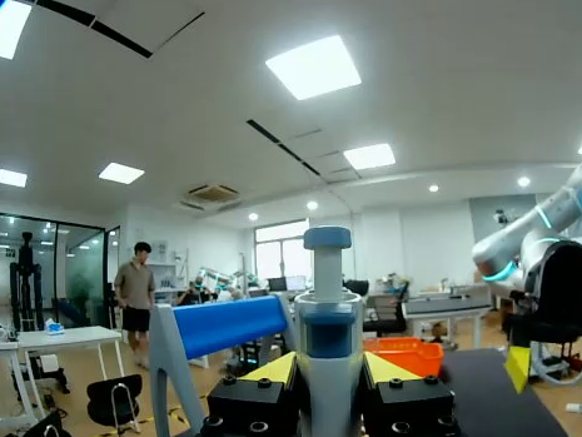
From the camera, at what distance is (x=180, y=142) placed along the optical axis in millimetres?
2844

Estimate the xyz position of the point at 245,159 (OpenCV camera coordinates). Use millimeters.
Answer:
(-608, -788, 3463)

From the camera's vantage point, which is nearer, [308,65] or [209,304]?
[209,304]

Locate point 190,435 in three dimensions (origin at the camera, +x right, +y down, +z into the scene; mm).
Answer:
(-214, 397, 357)

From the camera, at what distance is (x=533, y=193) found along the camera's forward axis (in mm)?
3976

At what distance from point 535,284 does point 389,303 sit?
3.632 m

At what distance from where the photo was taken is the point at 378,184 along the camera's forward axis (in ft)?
14.106

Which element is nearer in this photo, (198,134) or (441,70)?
(441,70)

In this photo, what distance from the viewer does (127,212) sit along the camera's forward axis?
433.6cm

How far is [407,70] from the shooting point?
1.847 m

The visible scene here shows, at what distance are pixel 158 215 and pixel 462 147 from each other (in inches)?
208.47

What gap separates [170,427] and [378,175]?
4169 mm

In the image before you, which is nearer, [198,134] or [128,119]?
[128,119]

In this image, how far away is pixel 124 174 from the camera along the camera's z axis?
328.0 centimetres

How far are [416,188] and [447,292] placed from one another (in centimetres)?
197.2

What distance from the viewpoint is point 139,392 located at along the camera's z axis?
912 millimetres

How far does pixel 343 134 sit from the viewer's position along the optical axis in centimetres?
296.3
